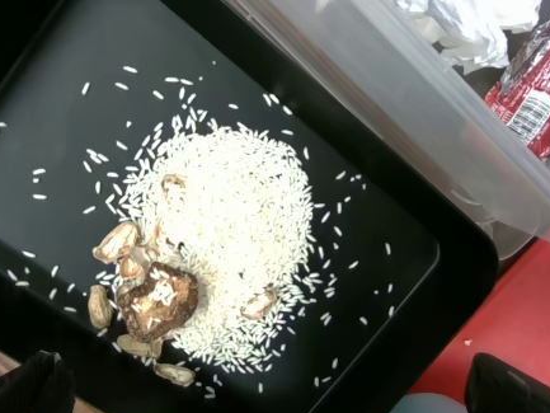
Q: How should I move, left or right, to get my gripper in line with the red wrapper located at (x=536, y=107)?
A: Right, judging by the image.
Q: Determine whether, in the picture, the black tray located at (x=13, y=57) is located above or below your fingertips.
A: In the picture, the black tray located at (x=13, y=57) is above the fingertips.
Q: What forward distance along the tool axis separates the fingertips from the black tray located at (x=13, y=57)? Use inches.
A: About 5.7 in.
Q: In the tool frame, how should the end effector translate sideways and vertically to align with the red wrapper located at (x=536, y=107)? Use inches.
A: You'd move 5.7 in to the right and 1.4 in up.
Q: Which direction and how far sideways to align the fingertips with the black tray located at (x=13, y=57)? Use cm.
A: From here, 12.5 cm to the left.
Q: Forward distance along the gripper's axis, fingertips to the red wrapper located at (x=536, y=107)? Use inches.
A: Approx. 6.2 in.
